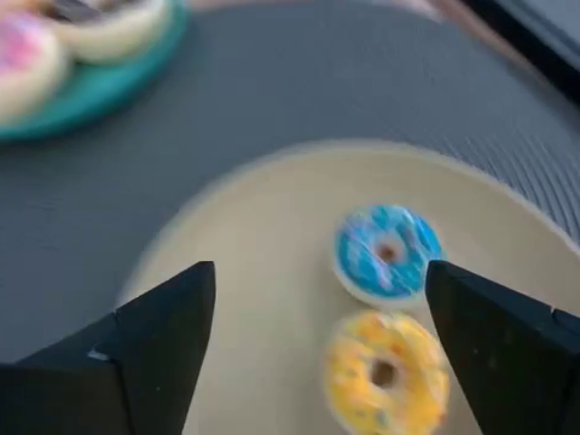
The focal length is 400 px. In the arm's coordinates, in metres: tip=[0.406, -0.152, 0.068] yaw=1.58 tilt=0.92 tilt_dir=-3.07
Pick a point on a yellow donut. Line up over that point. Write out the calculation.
Yellow donut: pixel (384, 370)
Spot straight below the gripper: (330, 338)
Error right in the picture ≈ 0.021 m
Error up in the picture ≈ -0.012 m
Picture right, in the arm's axes = (cos(yaw), sin(yaw)) = (cos(1.58), sin(1.58)) = (-0.009, 1.000)
Picture up, in the arm's axes = (-sin(yaw), cos(yaw)) = (-1.000, -0.009)
Move = error right · picture right + error up · picture up = 0.021 · (-0.009, 1.000) + (-0.012) · (-1.000, -0.009) = (0.012, 0.021) m
Goal = tip + move = (0.406, -0.152) + (0.012, 0.021) = (0.418, -0.131) m
Distance to move = √(0.012² + 0.021²) = 0.024 m
Lined up already (within 0.02 m)? 0.024 ≥ 0.02, so no
